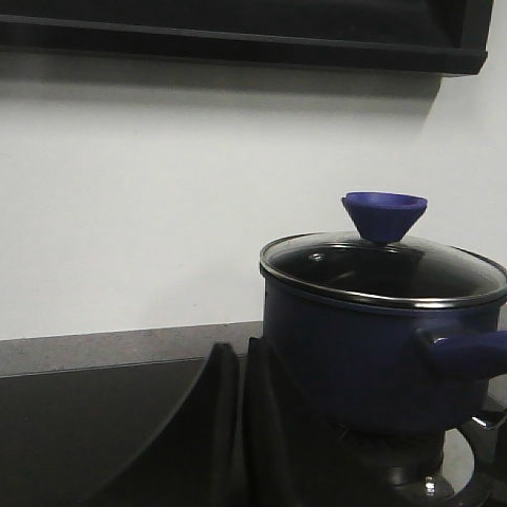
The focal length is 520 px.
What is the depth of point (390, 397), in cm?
30.7
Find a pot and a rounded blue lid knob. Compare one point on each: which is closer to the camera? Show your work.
Pot: at (382, 317), depth ≈ 29.5 cm
Rounded blue lid knob: at (382, 217), depth ≈ 33.7 cm
Depths: 29.5 < 33.7
Closer to the camera: pot
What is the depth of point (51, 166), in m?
0.547
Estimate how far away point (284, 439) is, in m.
0.076
